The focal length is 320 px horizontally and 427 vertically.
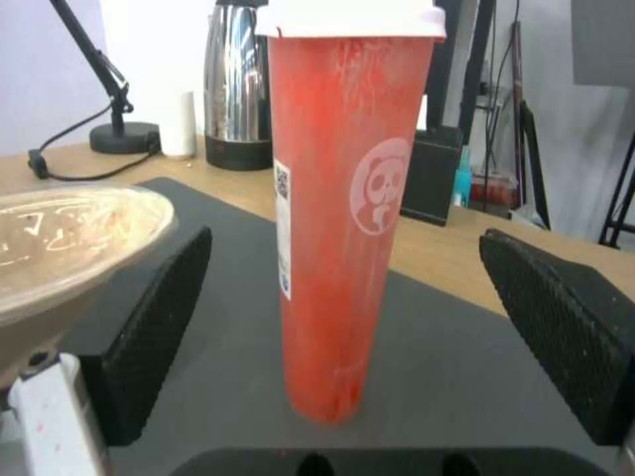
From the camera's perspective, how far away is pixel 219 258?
1.185ft

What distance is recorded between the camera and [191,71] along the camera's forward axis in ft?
2.72

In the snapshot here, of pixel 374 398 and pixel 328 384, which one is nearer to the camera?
pixel 328 384

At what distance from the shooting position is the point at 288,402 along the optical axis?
221 millimetres

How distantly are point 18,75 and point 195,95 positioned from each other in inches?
19.24

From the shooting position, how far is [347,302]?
17.6cm

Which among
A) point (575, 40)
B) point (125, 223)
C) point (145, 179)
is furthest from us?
point (575, 40)

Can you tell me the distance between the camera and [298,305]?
0.596 feet

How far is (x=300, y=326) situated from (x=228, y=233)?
9.81 inches

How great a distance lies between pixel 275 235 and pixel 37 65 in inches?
36.55

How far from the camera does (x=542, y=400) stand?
23.6cm

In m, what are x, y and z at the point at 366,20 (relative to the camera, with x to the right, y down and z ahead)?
(0.017, -0.060, 0.118)

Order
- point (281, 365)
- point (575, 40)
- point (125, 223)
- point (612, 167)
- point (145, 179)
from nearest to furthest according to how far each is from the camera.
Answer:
point (281, 365) → point (125, 223) → point (145, 179) → point (575, 40) → point (612, 167)

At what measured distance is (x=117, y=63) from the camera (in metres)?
0.97

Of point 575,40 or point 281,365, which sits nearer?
point 281,365

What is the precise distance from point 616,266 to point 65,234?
0.64 metres

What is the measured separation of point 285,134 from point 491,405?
0.680 ft

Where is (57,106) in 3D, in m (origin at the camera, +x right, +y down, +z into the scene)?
(-0.772, -0.290, 0.929)

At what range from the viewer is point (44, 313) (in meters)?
0.18

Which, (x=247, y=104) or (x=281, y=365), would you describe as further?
(x=247, y=104)

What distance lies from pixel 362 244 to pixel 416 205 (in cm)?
35.2

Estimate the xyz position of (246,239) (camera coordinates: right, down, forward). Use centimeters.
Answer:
(-9.1, 0.2, 39.9)

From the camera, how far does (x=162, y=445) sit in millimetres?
191
